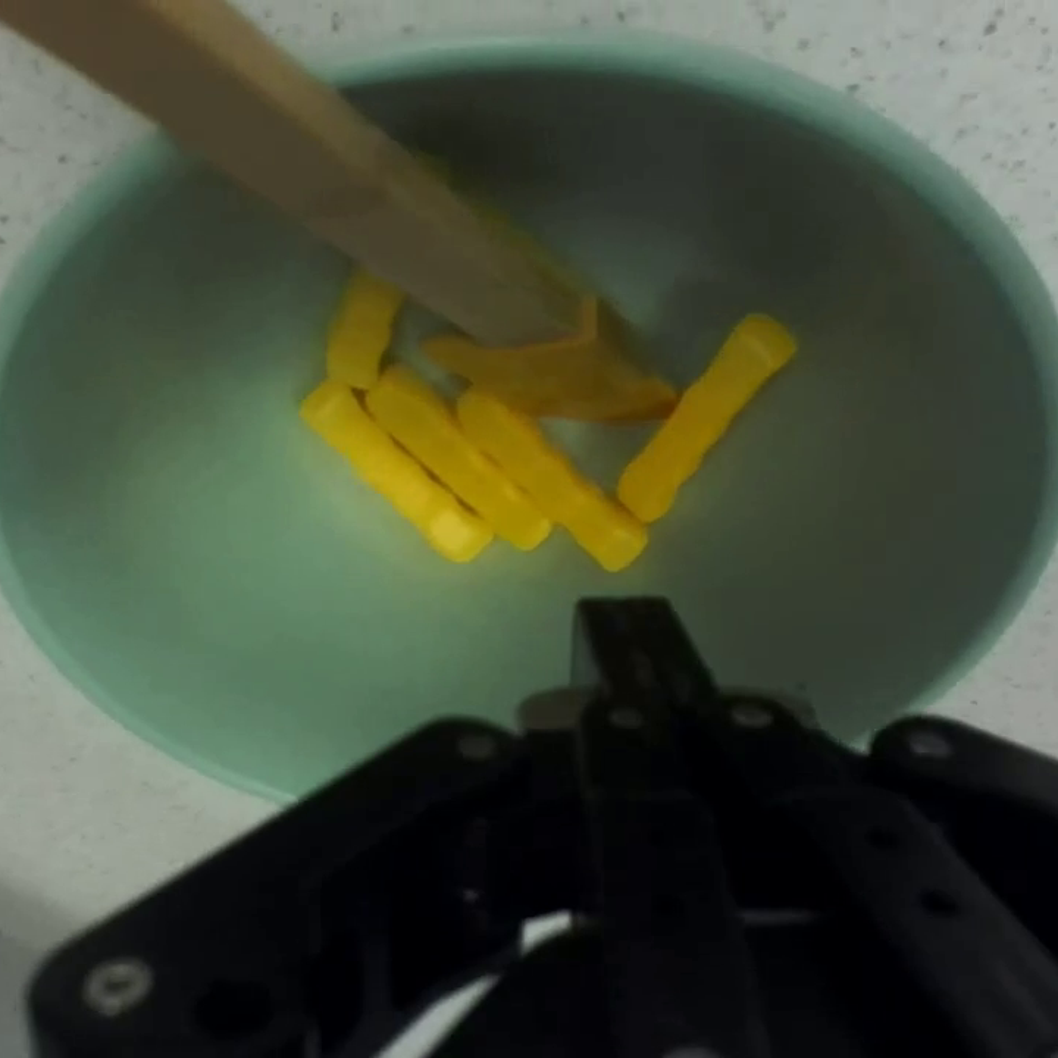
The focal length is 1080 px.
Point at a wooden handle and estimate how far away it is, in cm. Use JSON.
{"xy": [177, 53], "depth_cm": 9.7}
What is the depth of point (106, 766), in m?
0.38
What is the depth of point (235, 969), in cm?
8.9
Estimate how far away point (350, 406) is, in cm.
23.2
